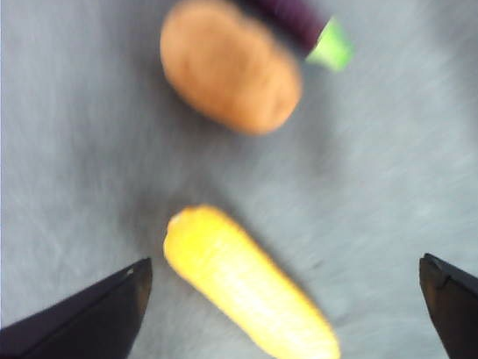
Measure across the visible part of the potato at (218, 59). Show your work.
Physical size ≈ 9.9 cm
Edge pixels: (164, 21), (292, 111)
Apparent size = √((292 - 164)² + (111 - 21)²) = 156 px
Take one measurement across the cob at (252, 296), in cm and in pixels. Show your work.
Physical size ≈ 4.1 cm
Edge pixels: (231, 319), (278, 268)
Apparent size = √((278 - 231)² + (319 - 268)²) = 69 px
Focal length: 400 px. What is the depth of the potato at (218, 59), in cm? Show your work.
Depth = focal length · physical size / apparent size = 400 · 9.9 / 156 = 25.4 cm
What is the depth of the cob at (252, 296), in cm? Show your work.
Depth = focal length · physical size / apparent size = 400 · 4.1 / 69 = 23.8 cm
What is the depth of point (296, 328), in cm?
24.0
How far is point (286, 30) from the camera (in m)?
0.29
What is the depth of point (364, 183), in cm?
31.1
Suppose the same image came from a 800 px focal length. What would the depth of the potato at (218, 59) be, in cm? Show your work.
Depth = focal length · physical size / apparent size = 800 · 9.9 / 156 = 50.8 cm
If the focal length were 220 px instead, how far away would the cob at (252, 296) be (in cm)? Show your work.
Depth = focal length · physical size / apparent size = 220 · 4.1 / 69 = 13.1 cm
